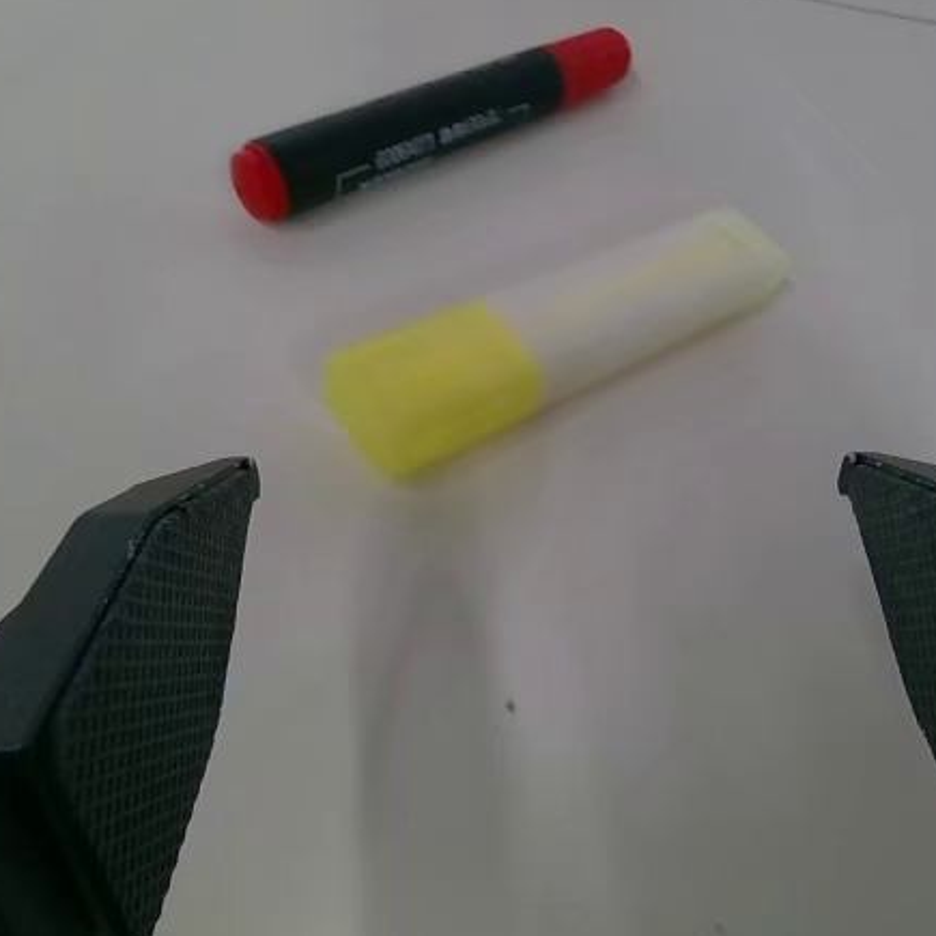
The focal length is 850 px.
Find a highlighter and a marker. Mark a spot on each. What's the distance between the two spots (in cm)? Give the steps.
Highlighter: at (551, 336), depth: about 16.6 cm
Marker: at (433, 121), depth: about 20.4 cm
Offset across the image: about 6.1 cm
Depth offset = 20.4 - 16.6 = 3.8 cm
Distance = sqrt(offset across the image^2 + depth offset^2) = sqrt(6.1^2 + 3.8^2) = 7.2 cm
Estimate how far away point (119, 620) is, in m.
0.07
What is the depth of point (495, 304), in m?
0.17
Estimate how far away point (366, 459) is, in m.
0.16
